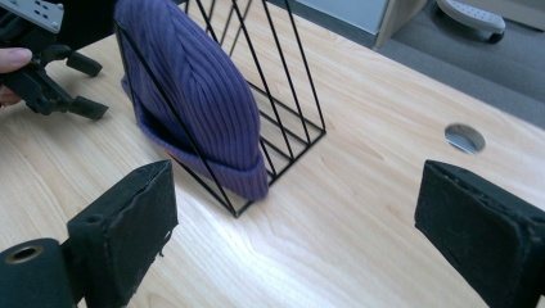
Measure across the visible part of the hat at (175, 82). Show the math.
Physical span ~ 17.9 cm
Edges: (114, 21), (267, 174)
Span in pixels = sqrt((267 - 114)**2 + (174 - 21)**2) = 216 px
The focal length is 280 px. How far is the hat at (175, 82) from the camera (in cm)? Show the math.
Distance = focal length * physical span / span in pixels = 280 * 17.9 / 216 = 23.2 cm
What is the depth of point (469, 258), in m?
0.07
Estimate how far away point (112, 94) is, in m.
0.40
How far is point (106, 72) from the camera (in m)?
0.43
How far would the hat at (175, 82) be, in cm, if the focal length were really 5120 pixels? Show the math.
Distance = focal length * physical span / span in pixels = 5120 * 17.9 / 216 = 424.3 cm
